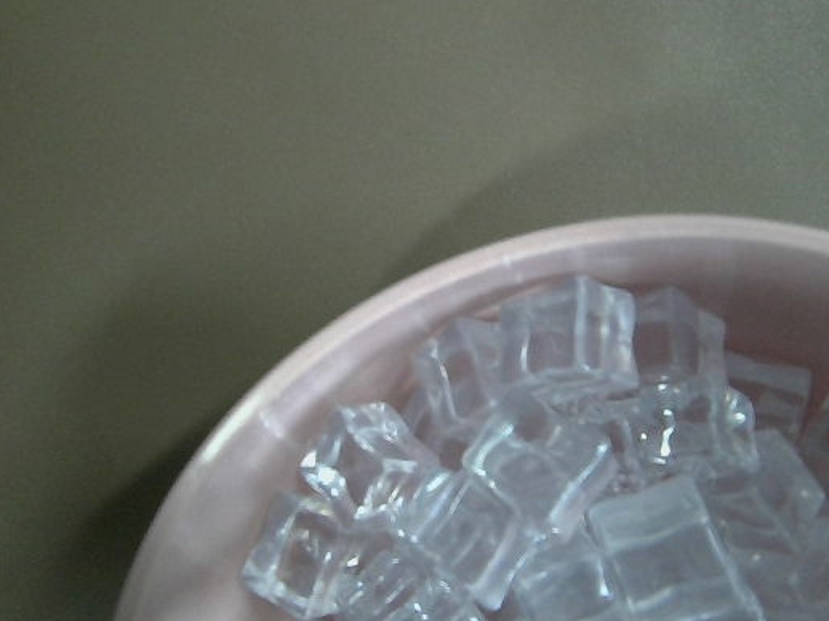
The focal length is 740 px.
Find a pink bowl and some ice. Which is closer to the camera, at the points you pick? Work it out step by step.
Pink bowl: pixel (816, 298), depth ≈ 14.0 cm
Ice: pixel (296, 560), depth ≈ 17.5 cm
Compare the depths: 14.0 < 17.5
Closer: pink bowl
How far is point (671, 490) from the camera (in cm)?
16.1
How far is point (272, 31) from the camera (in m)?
0.22
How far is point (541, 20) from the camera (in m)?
0.21
